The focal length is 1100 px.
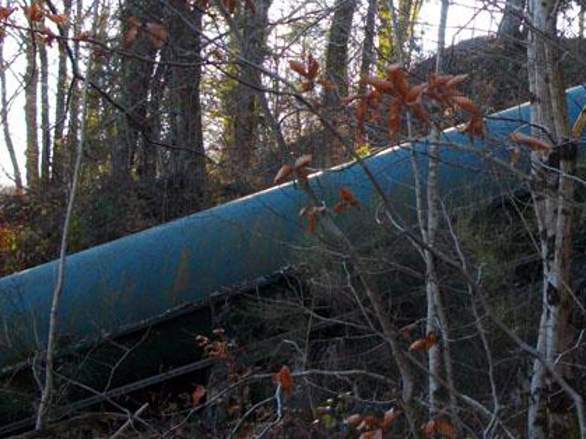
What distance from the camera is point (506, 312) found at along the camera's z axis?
8395 mm

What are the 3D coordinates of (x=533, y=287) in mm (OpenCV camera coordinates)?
(1900, 541, 8648)

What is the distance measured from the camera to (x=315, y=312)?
356 inches

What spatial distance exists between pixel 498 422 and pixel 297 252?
3946 millimetres

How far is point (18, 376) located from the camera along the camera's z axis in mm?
8861

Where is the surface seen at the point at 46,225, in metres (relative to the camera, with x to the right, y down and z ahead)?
(-2.73, 0.05, 12.86)

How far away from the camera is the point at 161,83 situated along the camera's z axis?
492 inches

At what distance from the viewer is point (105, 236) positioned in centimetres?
1224

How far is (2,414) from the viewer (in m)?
8.76

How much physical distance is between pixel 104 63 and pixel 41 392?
4.59 m

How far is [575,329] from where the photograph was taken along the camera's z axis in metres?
7.67

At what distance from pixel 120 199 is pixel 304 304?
4.18m

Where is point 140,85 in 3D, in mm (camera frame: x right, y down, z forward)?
(-1747, -1553, 12996)

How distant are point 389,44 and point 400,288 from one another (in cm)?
228

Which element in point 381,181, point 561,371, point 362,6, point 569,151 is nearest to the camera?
point 569,151

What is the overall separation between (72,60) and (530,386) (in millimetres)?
3571

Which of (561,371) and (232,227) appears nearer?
(561,371)

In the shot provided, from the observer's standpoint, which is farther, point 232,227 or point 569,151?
point 232,227

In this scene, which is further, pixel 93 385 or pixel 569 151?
pixel 93 385

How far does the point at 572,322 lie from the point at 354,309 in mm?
1877

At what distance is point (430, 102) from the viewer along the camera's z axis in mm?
3956

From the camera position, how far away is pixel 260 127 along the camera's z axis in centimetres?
1205

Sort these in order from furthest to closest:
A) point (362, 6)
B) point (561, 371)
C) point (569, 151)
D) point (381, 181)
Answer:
point (362, 6)
point (381, 181)
point (561, 371)
point (569, 151)
